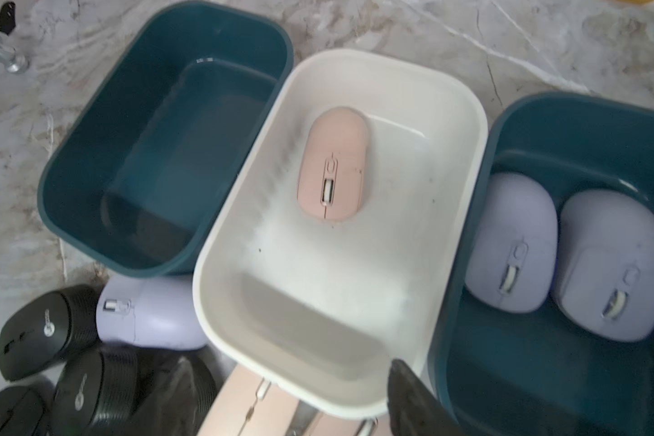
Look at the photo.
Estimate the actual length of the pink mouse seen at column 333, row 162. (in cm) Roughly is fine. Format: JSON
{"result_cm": 10}
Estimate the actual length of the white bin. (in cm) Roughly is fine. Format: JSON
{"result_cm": 25}
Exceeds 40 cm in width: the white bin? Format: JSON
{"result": false}
